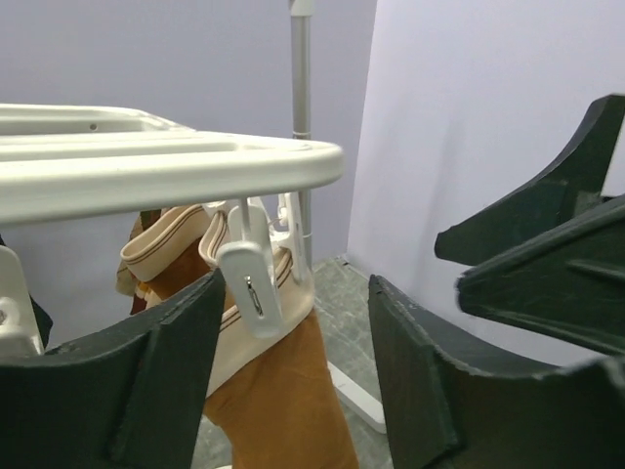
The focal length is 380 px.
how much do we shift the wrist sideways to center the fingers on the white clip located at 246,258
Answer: 0.6 in to the left
